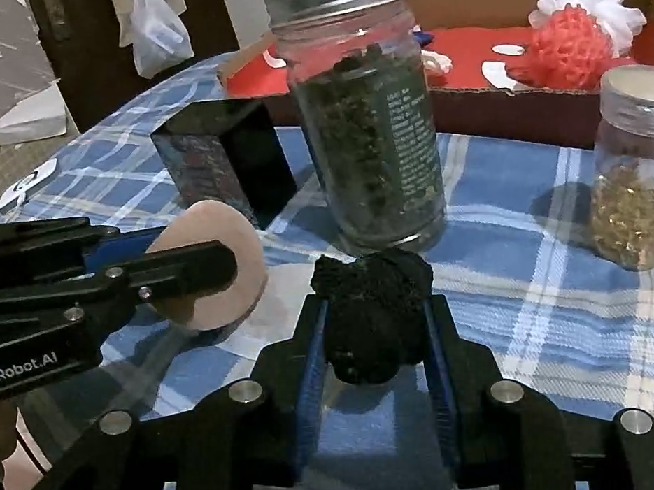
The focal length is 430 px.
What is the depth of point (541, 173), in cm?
22.7
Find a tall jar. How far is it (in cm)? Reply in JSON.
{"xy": [350, 50], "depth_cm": 14.9}
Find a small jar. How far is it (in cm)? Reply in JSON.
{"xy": [645, 142], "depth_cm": 13.3}
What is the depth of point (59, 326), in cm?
9.7
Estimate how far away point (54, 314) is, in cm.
10.2
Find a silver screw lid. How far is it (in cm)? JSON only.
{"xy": [649, 101], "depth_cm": 12.6}
